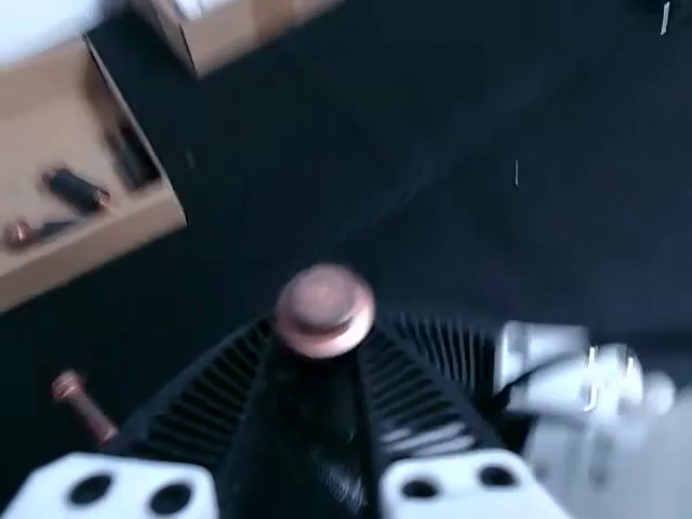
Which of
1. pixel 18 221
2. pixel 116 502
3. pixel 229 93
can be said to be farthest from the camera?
pixel 229 93

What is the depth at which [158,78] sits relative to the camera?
1.295ft

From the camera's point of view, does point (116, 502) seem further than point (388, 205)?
No

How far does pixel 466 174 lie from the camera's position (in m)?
0.358

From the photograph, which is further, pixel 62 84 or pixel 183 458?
pixel 62 84

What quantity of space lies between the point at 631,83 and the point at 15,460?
509 millimetres

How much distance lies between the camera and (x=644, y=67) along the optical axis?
16.25 inches

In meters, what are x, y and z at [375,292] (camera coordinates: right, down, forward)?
(0.019, 0.022, 0.317)

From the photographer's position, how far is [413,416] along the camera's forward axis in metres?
0.090

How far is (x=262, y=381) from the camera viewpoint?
102mm

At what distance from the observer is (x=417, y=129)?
0.376 m

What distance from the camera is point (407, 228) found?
0.337 meters

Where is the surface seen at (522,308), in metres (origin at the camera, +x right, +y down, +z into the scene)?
(0.114, 0.032, 0.314)

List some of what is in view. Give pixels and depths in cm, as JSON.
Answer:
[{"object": "copper bolt", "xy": [325, 308], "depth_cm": 11.0}, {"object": "loose bolt", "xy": [79, 403], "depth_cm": 28.3}]

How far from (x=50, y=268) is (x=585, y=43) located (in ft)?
1.483

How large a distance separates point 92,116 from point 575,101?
37.9cm

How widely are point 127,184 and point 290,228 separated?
0.121 metres

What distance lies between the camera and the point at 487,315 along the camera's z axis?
0.312 m
